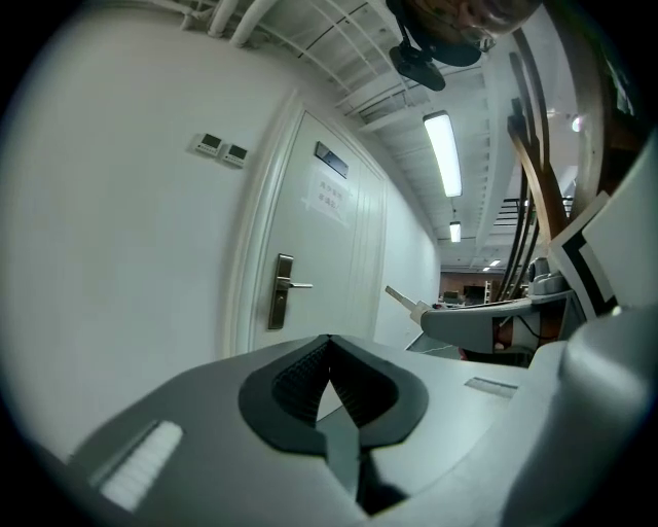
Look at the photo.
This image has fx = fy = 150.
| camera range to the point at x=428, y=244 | 2.697 metres |
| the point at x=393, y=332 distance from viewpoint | 1.580 metres |
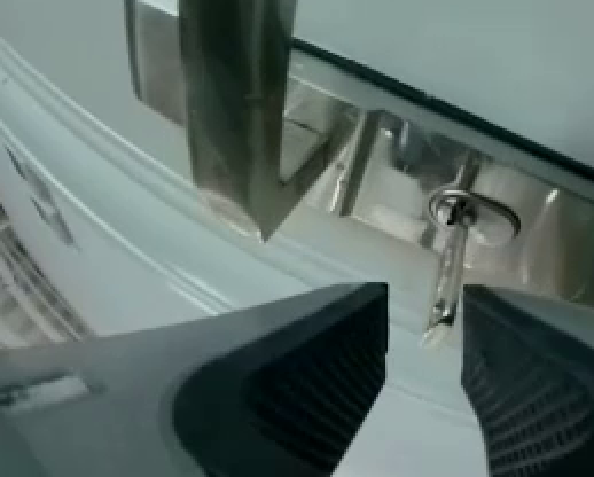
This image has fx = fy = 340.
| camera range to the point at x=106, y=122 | 0.262 metres |
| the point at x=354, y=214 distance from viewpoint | 0.165 metres |
